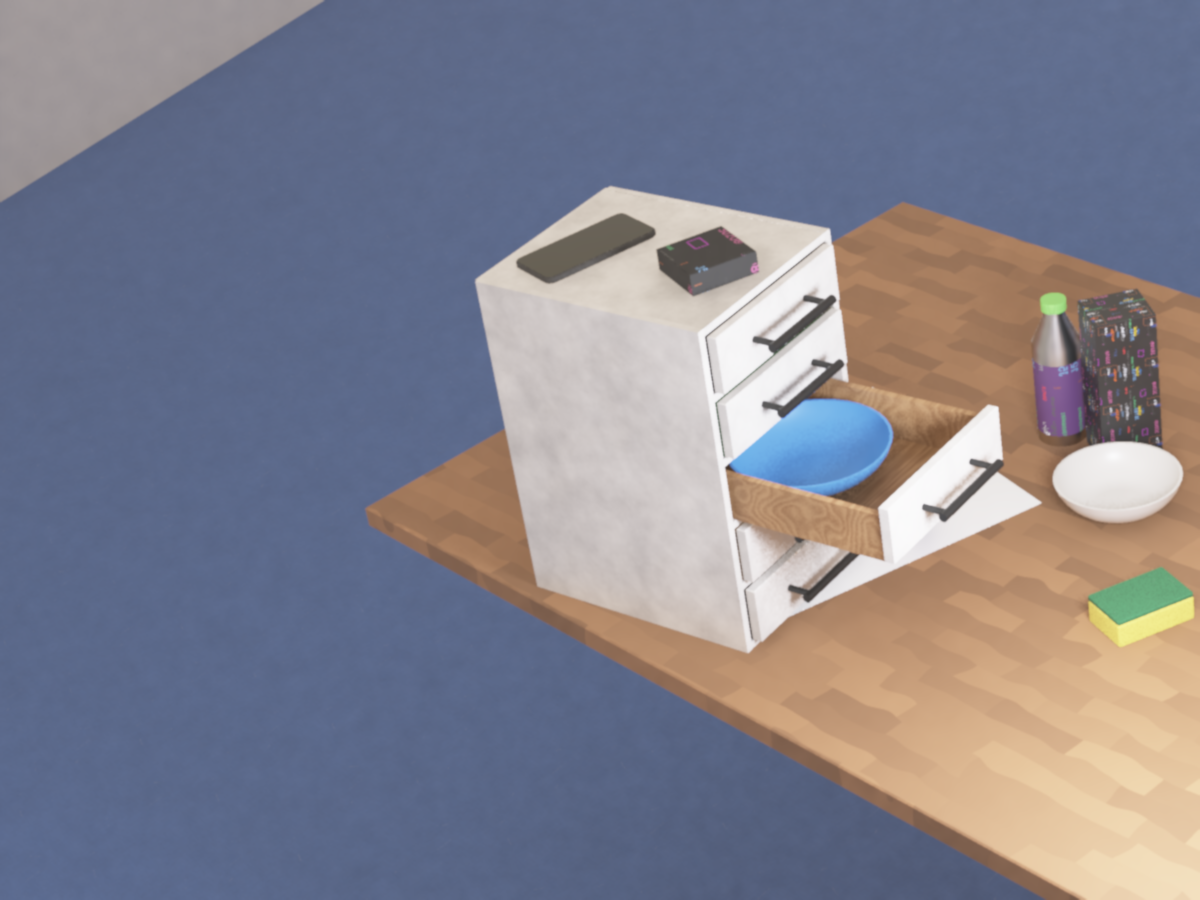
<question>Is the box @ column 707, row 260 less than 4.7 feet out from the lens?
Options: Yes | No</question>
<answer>No</answer>
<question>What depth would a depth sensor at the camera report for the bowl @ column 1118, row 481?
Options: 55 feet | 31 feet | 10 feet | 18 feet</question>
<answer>10 feet</answer>
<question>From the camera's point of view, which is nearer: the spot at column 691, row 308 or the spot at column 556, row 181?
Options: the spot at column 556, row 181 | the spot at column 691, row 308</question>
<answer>the spot at column 691, row 308</answer>
